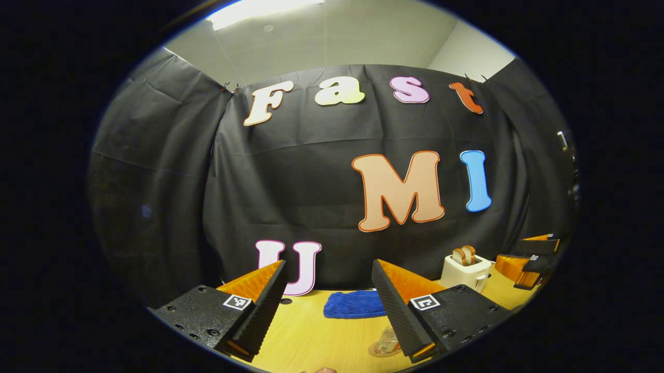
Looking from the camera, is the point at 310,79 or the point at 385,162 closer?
the point at 385,162

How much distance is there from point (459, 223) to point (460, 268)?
238mm

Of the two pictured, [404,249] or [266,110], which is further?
[266,110]

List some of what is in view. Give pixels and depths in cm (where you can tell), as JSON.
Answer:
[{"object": "folded blue cloth", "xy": [353, 304], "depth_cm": 41.3}, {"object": "wooden table", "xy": [316, 336]}, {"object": "small clear glass teacup", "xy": [386, 342]}]

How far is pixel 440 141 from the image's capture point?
568mm

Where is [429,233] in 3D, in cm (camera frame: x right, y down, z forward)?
(38.1, 19.8, 54.6)

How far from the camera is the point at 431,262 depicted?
21.51 inches

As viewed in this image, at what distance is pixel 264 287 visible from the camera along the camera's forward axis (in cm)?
8.9

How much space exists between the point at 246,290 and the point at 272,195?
58.2cm

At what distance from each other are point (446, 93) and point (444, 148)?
0.44 meters

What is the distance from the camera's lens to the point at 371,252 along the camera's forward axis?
0.57 metres

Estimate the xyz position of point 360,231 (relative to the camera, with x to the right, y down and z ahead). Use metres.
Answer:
(0.106, 0.177, 0.580)

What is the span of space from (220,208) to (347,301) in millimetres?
674

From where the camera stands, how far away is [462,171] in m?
0.53

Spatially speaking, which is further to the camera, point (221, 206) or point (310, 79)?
point (310, 79)

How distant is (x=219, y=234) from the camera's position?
2.020 ft

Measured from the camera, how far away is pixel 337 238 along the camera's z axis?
58.9cm

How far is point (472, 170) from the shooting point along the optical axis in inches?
19.92
